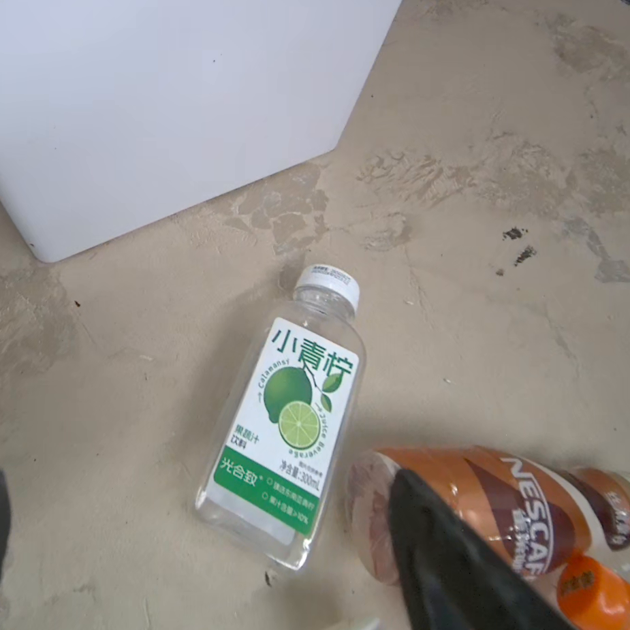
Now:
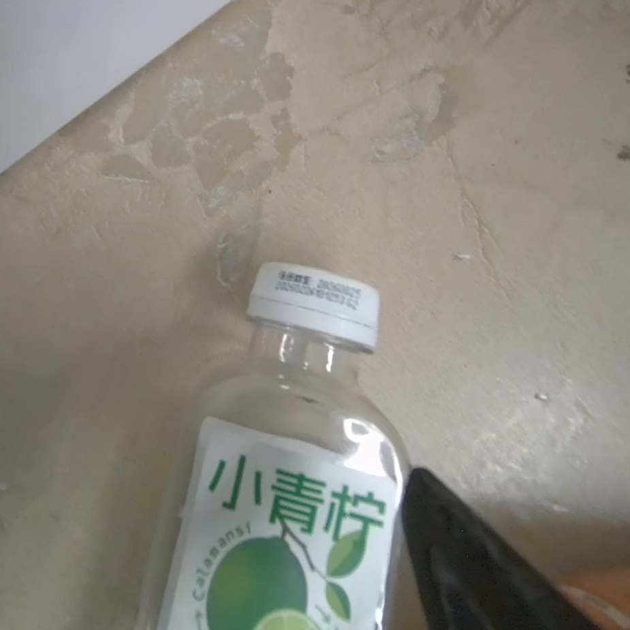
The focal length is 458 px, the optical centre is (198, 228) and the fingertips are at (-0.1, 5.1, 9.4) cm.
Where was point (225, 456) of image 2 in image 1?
[281, 328]
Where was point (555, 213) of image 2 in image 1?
[460, 293]
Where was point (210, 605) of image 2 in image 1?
[265, 391]
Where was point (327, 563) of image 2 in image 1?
[322, 385]
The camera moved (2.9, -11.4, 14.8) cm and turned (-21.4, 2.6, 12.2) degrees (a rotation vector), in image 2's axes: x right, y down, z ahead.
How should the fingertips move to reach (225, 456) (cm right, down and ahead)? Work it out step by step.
Match in image 1: (281, 328)
Lens distortion: small
Corrected for the turn = (281, 328) rotated by (21.4, -2.6, -12.2) degrees = (260, 138)
Disparity in y = 138 - 456 = -318 px
Pixels from centre = 138 - 228 = -90 px
Depth = (focal length × move down - pixels from centre × move ahead) / disparity = (458 × (-11.4) - (-90) × 14.8) / (-318) = (-5221.2 - (-1332)) / (-318) = -3889.2 / (-318) = 12.2 cm
Right of the camera ≈ 0.7 cm
Down from the camera ≈ 5.7 cm
Offset = (right, down, depth) - fingertips = (0.7, 5.7, 12.2) - (-0.1, 5.1, 9.4) = (0.8, 0.6, 2.8) cm
Between the fingers? no
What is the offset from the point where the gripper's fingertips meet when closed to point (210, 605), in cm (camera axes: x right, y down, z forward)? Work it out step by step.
Match in image 1: (265, 391)
Lens distortion: small
Corrected for the turn = (265, 391) rotated by (21.4, -2.6, -12.2) degrees = (254, 200)
Disparity in y = 200 - 605 = -405 px
Pixels from centre = 200 - 228 = -28 px
Depth = (focal length × move down - pixels from centre × move ahead) / disparity = (458 × (-11.4) - (-28) × 14.8) / (-405) = (-5221.2 - (-414.4)) / (-405) = -4806.8 / (-405) = 11.9 cm
Right of the camera ≈ 0.3 cm
Down from the camera ≈ 9.2 cm
Offset = (right, down, depth) - fingertips = (0.3, 9.2, 11.9) - (-0.1, 5.1, 9.4) = (0.4, 4.1, 2.5) cm
Between the fingers? no
